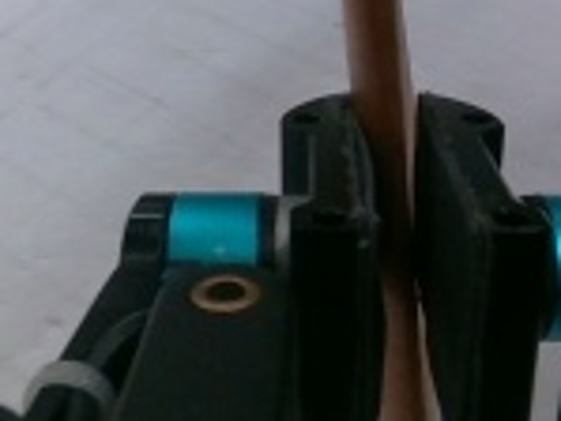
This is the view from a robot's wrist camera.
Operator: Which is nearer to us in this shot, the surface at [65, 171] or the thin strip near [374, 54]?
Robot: The thin strip near [374, 54].
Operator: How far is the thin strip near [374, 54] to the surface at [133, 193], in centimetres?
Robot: ~11.9cm.
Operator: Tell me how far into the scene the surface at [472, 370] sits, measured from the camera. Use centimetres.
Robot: ~8.3cm.
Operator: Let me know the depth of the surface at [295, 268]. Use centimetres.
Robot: ~7.9cm.
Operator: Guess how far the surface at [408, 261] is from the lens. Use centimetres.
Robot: ~10.7cm.
